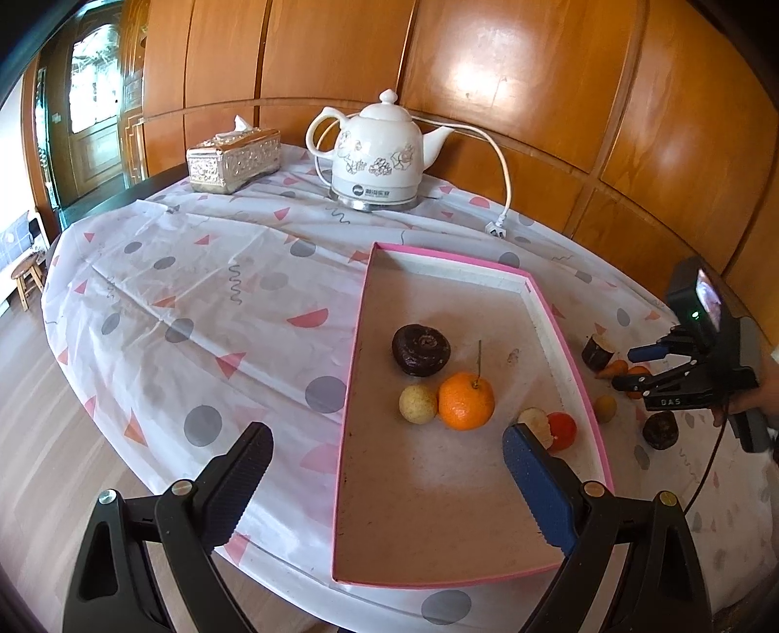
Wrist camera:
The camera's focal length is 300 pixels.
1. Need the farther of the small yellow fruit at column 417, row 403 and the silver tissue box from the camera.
The farther one is the silver tissue box.
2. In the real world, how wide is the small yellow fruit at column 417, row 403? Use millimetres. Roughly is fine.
Around 25 millimetres across.
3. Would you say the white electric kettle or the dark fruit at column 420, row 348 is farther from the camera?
The farther one is the white electric kettle.
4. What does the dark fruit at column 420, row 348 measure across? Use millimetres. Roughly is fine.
Maybe 42 millimetres.
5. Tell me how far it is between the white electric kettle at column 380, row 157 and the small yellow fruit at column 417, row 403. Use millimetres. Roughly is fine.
Just about 360 millimetres.
